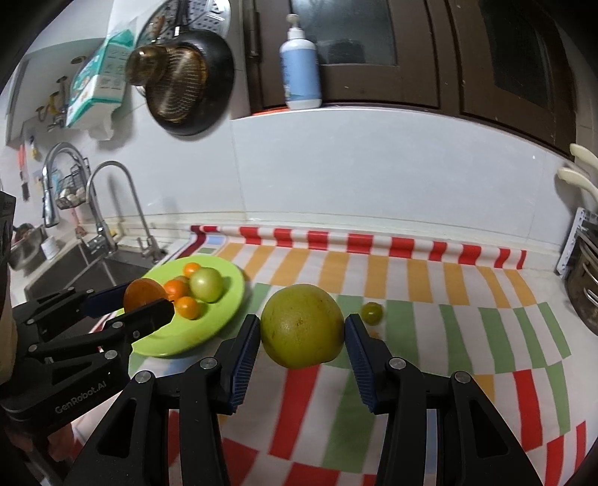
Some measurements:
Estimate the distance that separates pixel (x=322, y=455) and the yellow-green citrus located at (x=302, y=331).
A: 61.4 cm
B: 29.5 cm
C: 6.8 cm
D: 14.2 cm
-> D
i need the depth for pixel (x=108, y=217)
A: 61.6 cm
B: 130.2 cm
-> A
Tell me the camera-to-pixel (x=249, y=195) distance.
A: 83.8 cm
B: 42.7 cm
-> B
